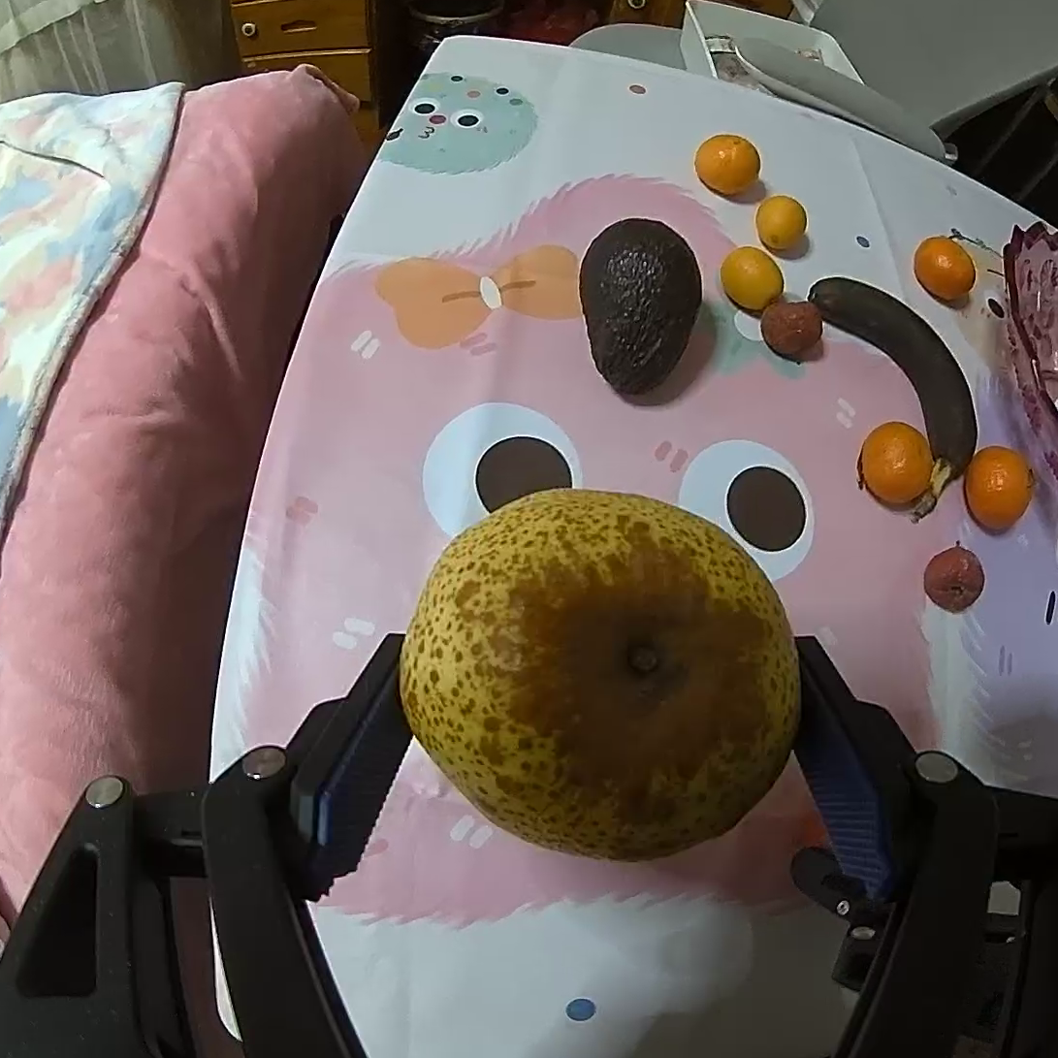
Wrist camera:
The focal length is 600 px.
### For someone facing the lens head-on, which arm, right or left, could reach the dark banana without crossing their body?
left

### Seen from the camera, does reaching the dark banana from its right put the hand between the avocado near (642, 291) and the dark banana?
no

